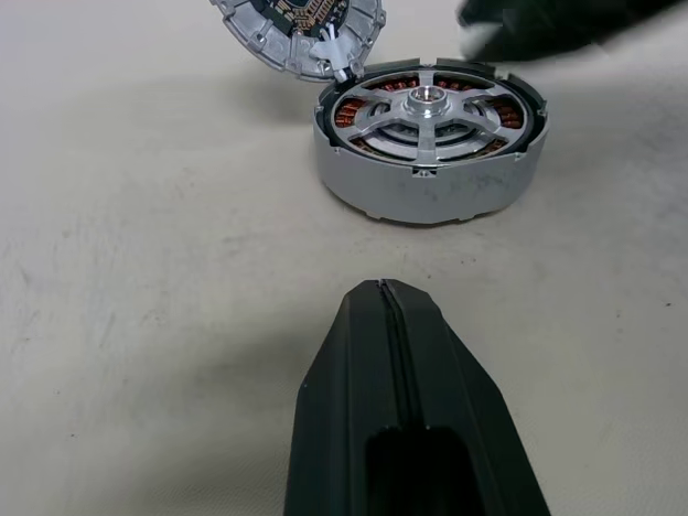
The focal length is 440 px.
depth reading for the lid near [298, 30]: 7.5 in
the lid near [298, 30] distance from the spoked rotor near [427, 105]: 2.7 in
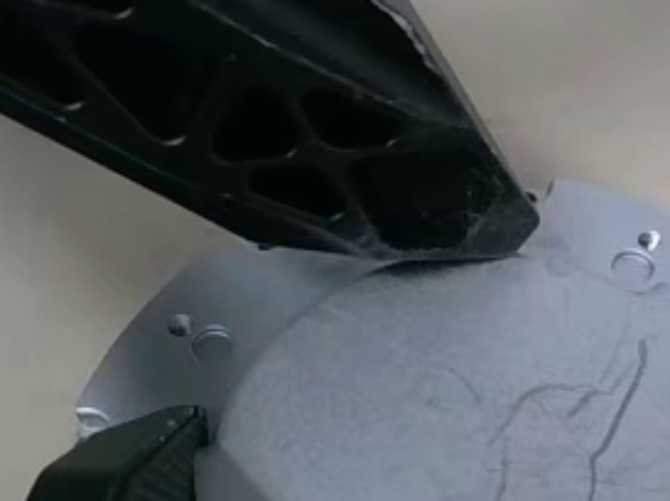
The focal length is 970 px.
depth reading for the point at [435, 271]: 4.2 in
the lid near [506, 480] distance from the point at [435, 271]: 1.0 in
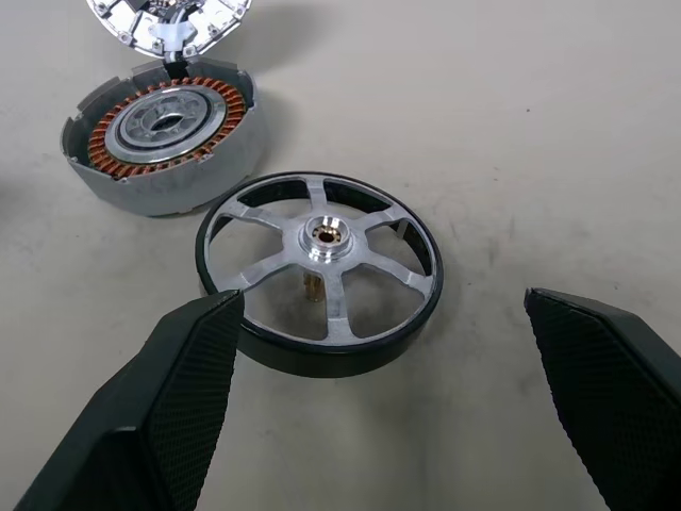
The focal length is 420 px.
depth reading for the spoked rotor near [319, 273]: 5.4 in
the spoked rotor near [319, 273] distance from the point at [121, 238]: 4.4 in
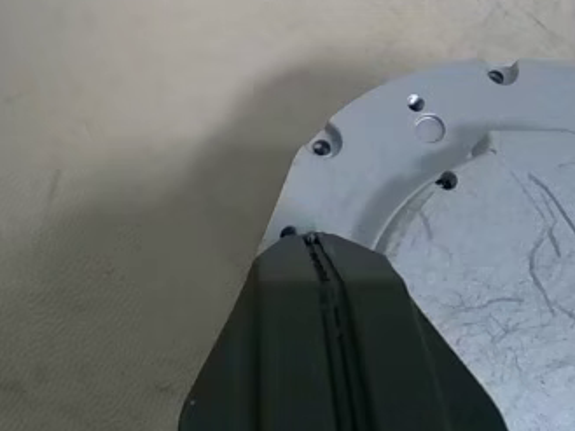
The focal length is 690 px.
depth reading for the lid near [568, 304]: 4.0 in
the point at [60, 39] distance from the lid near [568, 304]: 4.0 in
